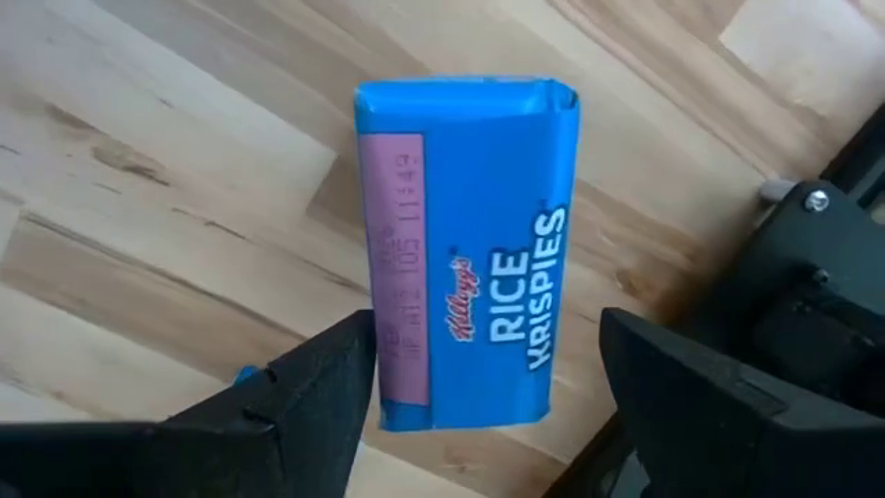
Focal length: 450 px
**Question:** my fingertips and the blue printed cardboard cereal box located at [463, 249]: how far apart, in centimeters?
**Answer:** 3.3 cm

